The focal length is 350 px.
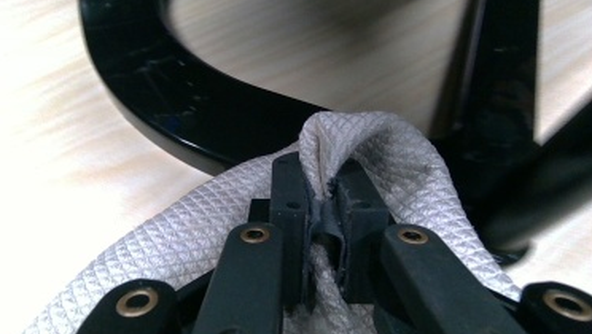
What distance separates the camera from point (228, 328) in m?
0.050

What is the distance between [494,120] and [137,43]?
0.159 m

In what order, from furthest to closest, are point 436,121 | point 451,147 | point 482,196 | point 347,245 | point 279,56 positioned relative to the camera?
1. point 279,56
2. point 436,121
3. point 451,147
4. point 482,196
5. point 347,245

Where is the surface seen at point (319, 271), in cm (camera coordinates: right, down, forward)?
(0.6, 2.6, 8.6)

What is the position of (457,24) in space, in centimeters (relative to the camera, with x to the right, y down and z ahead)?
(8.5, -7.5, 18.5)

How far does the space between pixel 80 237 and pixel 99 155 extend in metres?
0.035

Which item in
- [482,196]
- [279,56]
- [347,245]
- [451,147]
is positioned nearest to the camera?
[347,245]

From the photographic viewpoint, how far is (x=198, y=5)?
19.0 cm

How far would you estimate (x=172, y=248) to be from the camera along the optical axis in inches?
3.43

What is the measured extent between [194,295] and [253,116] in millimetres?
73

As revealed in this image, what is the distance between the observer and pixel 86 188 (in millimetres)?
128

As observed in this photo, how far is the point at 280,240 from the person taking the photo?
71mm

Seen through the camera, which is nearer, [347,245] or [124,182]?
[347,245]

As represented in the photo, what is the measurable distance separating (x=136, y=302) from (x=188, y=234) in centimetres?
3.1

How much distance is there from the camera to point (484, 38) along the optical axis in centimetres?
17.1

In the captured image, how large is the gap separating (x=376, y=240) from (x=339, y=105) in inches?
3.35

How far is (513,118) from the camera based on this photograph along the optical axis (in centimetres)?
14.5

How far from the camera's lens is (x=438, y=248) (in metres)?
0.069

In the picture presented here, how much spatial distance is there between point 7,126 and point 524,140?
0.689 feet

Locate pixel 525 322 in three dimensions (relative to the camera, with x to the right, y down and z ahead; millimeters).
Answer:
(39, 26, 59)

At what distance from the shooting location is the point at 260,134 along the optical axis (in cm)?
11.9

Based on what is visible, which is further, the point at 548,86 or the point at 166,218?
the point at 548,86

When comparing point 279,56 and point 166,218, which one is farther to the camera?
point 279,56
